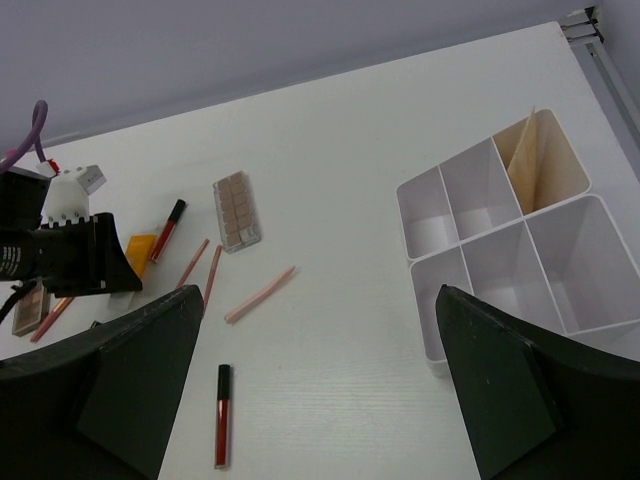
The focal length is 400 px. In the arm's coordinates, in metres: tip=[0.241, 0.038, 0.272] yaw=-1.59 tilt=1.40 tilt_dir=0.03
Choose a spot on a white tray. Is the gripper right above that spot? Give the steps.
White tray: at (500, 235)
Where the gripper would land: (405, 402)
Error right in the picture ≈ 0.103 m
Error up in the picture ≈ 0.111 m
Picture right, in the arm's axes = (cos(yaw), sin(yaw)) = (cos(-1.59), sin(-1.59)) = (-0.019, -1.000)
Picture up, in the arm's axes = (-sin(yaw), cos(yaw)) = (1.000, -0.019)
Move = error right · picture right + error up · picture up = 0.103 · (-0.019, -1.000) + 0.111 · (1.000, -0.019) = (0.109, -0.105) m
Goal = tip + move = (0.241, 0.038) + (0.109, -0.105) = (0.350, -0.067) m
Distance to move = √(0.109² + (-0.105)²) = 0.151 m
Lined up (within 0.02 m)? 0.151 ≥ 0.02, so no
